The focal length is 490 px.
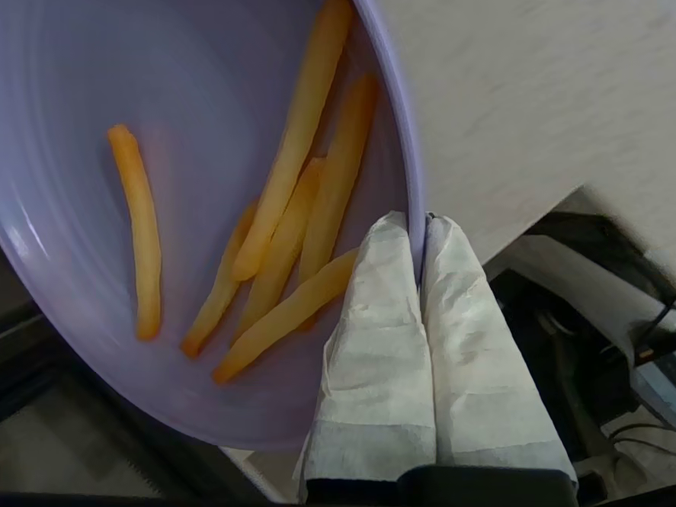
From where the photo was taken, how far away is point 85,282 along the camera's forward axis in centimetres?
23.1

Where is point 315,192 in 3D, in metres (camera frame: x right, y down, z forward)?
(-0.007, -0.020, 0.159)

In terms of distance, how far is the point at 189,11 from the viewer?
17.6 centimetres

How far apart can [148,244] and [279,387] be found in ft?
0.271

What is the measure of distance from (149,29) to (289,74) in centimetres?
6.3

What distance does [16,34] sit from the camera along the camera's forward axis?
7.65 inches

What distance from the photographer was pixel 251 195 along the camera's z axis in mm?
189

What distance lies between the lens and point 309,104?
0.485 feet

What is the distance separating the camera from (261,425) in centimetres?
18.5

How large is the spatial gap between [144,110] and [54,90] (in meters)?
0.040

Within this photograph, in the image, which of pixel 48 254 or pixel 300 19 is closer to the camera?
pixel 300 19

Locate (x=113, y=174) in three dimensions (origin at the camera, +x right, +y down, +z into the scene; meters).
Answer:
(-0.097, -0.034, 0.218)

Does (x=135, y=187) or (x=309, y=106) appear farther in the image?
(x=135, y=187)

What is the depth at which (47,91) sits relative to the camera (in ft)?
0.678

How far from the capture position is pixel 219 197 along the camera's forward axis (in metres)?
0.198

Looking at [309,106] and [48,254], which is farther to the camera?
[48,254]

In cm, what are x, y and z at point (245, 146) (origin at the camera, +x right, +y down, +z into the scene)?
(-3.4, -4.0, 18.5)

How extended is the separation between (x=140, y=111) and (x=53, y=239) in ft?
0.245

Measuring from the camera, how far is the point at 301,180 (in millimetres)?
160

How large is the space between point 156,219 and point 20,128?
2.60 inches

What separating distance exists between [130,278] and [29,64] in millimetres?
96
